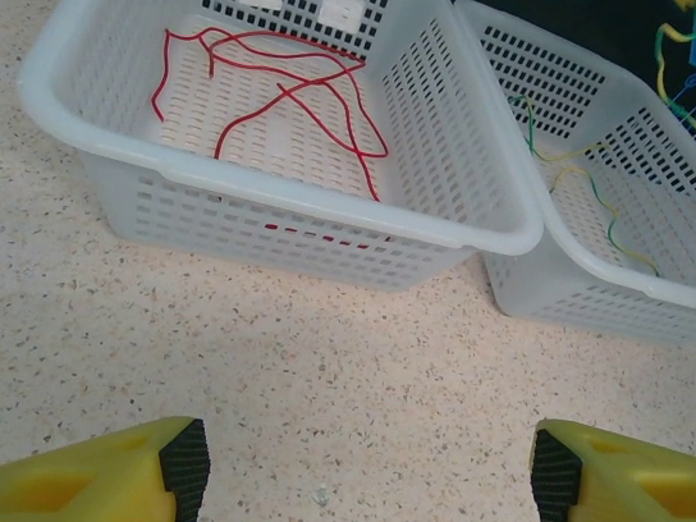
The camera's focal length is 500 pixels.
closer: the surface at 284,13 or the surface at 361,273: The surface at 361,273.
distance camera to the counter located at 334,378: 291 millimetres.
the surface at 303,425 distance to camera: 266 millimetres.
